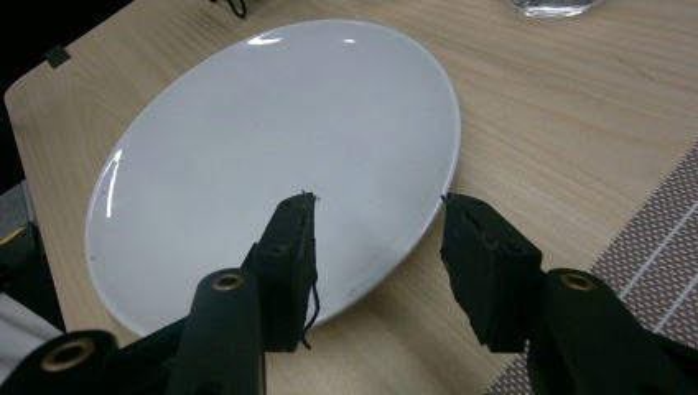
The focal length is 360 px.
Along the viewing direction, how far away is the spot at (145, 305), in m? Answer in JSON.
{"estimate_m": 0.16}
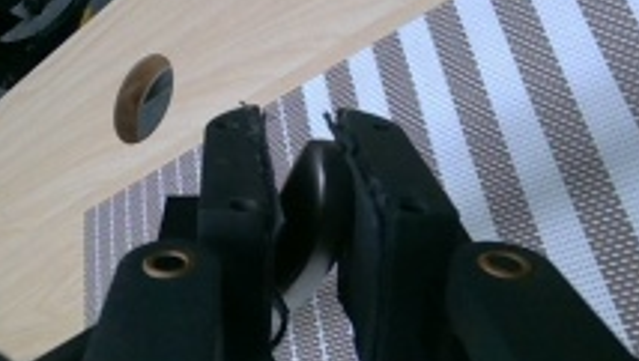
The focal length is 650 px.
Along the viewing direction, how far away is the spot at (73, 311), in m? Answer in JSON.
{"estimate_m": 0.32}
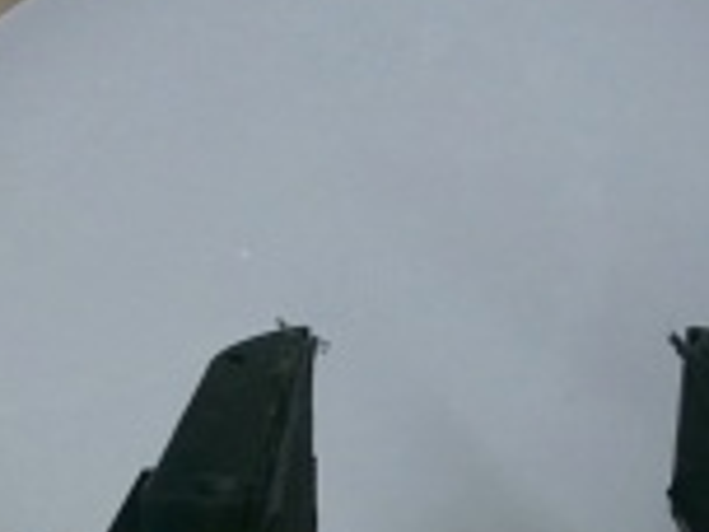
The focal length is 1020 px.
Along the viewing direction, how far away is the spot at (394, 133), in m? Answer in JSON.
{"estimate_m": 0.21}
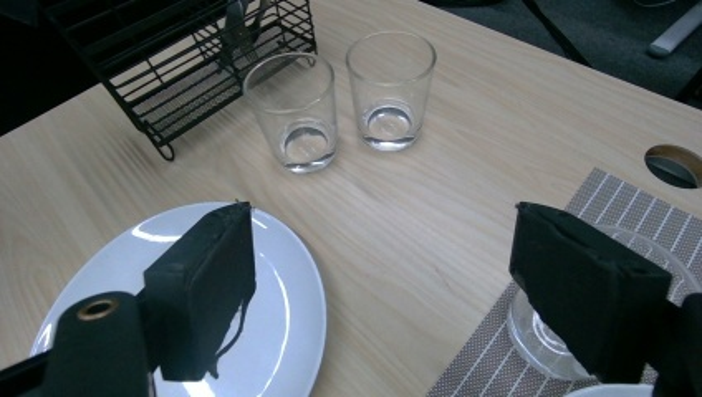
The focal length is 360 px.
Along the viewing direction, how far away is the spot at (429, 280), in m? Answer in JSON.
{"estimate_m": 0.27}
